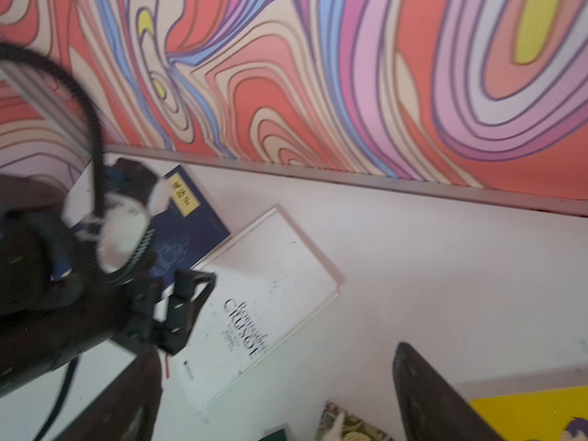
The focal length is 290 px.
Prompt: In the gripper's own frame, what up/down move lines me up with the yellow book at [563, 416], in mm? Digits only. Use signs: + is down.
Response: 217

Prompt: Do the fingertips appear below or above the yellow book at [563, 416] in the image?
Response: above

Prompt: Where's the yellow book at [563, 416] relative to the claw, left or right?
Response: right

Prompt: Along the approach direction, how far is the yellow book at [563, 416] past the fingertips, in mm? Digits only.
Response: 103

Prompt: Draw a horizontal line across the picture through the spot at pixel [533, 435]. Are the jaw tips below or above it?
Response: above

